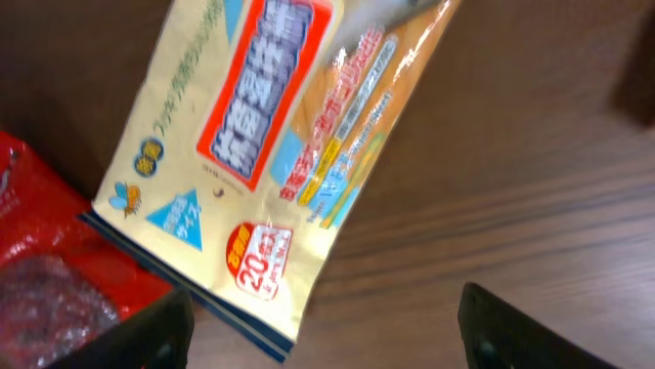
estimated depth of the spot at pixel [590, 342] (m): 0.157
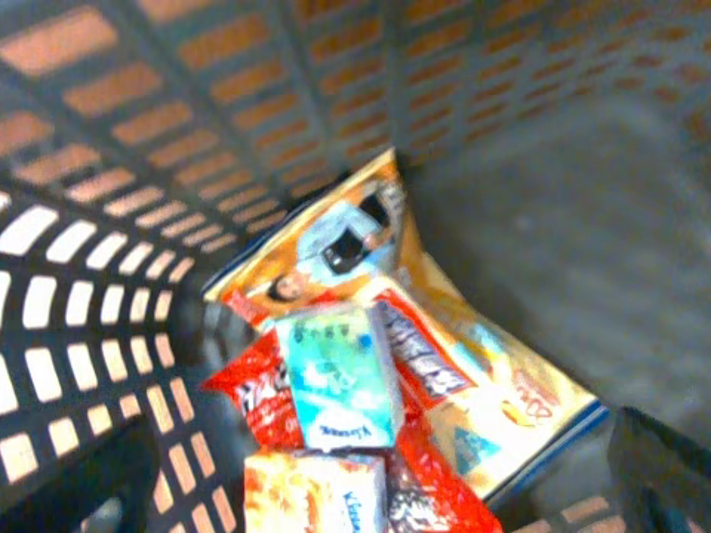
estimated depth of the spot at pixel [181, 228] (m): 0.262
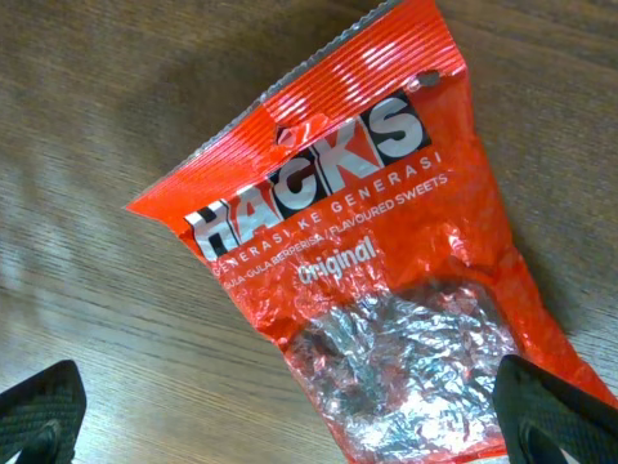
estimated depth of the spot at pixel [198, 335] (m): 0.194
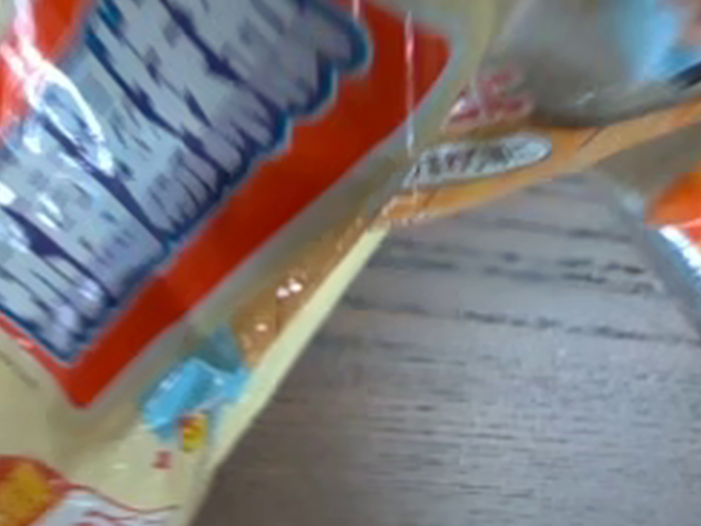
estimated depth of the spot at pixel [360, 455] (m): 0.196
